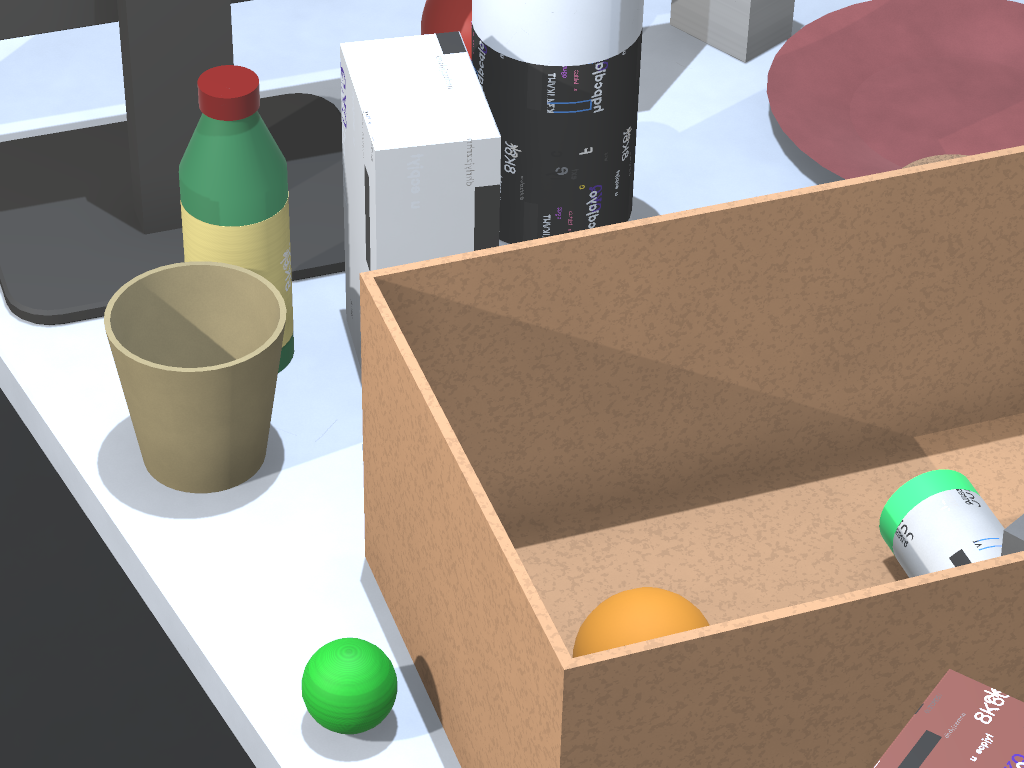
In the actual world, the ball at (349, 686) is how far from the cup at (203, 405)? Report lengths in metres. 0.18 m
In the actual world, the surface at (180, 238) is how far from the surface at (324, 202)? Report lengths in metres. 0.09 m
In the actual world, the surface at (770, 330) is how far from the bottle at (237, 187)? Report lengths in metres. 0.27 m
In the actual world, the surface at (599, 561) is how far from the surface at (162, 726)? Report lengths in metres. 1.07 m
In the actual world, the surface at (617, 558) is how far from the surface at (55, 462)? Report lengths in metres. 0.30 m
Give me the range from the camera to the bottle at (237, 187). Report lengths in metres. 1.33 m
